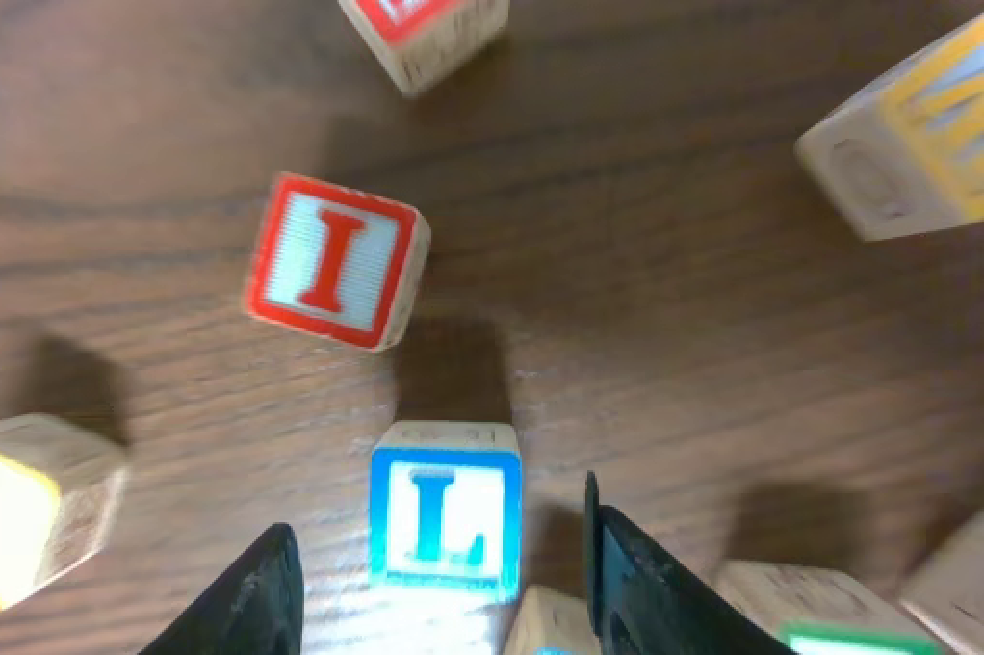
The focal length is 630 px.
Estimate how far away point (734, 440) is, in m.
0.15
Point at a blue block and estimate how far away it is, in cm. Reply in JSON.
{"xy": [443, 492], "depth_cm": 12.3}
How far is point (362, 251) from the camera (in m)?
0.12
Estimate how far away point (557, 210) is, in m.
0.15
